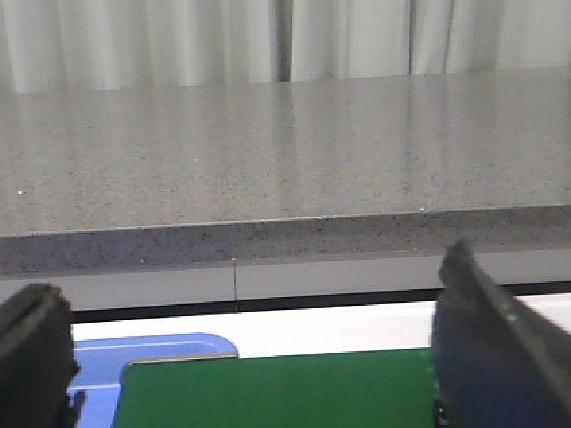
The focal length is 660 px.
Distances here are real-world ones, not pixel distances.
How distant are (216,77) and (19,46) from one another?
14.38 inches

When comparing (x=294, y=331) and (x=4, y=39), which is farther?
(x=4, y=39)

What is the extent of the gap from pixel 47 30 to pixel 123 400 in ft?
3.095

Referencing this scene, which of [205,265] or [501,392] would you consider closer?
[501,392]

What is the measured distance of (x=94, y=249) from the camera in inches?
23.89

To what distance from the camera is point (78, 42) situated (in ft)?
3.933

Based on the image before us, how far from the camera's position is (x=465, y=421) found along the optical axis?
106 mm

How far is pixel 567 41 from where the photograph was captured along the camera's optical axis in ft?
4.118

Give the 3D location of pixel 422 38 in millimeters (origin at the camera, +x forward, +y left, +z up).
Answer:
(1240, -257, 331)

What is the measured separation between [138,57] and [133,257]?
0.712m

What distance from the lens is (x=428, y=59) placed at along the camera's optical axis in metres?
1.251

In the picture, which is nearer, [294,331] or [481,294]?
[481,294]

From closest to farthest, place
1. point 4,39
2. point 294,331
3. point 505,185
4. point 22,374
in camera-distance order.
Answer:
point 22,374 < point 294,331 < point 505,185 < point 4,39

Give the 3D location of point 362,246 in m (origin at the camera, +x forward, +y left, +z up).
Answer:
(0.641, -0.074, -0.031)

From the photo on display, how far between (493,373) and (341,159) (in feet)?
2.295

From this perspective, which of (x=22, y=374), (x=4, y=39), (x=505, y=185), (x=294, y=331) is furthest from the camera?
(x=4, y=39)

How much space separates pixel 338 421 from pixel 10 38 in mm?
1023

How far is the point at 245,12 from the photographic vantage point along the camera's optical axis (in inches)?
47.47

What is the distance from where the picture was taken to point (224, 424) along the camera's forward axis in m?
0.402

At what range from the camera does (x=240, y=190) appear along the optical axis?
0.692 m

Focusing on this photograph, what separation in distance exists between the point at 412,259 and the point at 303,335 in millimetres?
134

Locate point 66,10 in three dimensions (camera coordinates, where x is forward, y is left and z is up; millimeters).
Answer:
(1171, 399, 372)

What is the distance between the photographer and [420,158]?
0.780m
